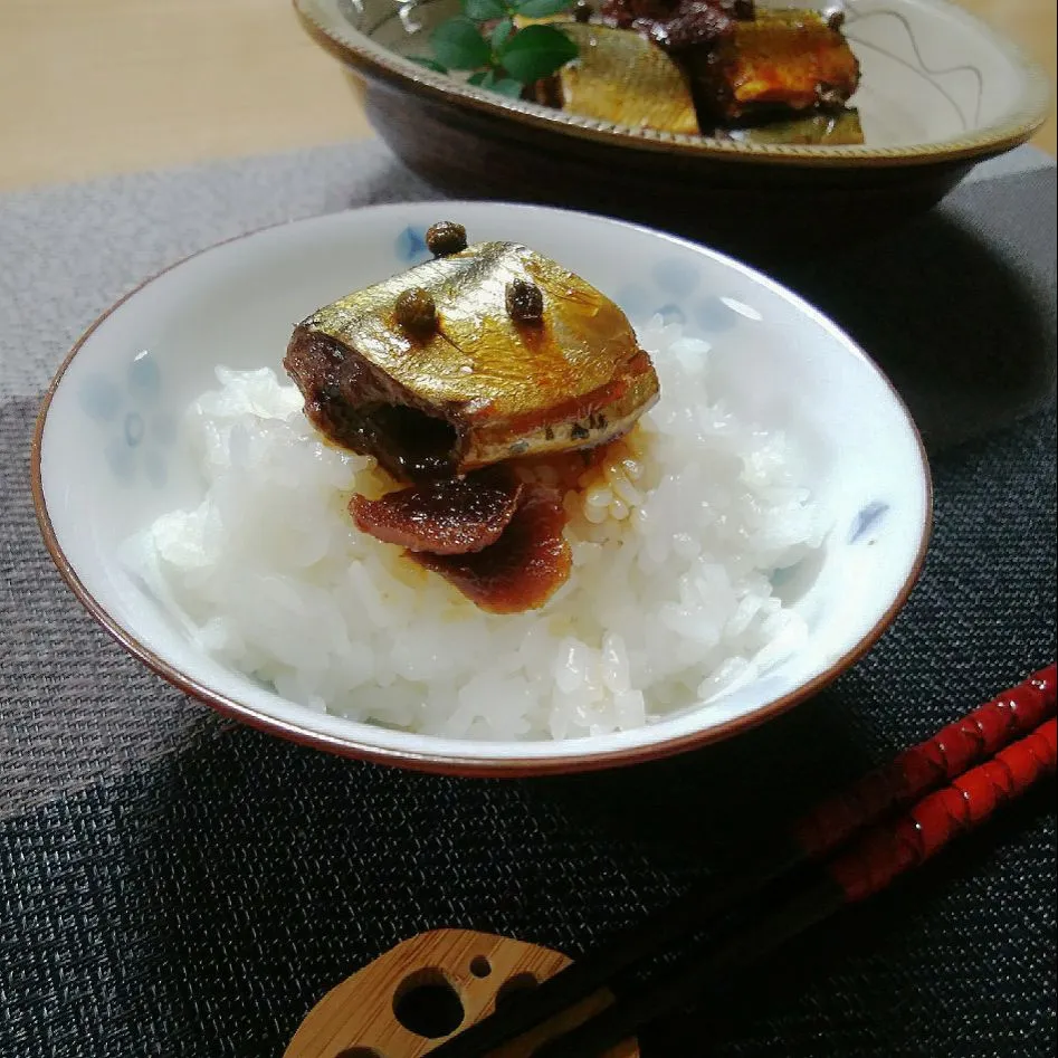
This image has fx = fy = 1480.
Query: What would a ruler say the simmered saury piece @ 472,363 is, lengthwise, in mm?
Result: 47
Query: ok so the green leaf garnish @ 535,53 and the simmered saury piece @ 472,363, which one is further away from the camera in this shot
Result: green leaf garnish
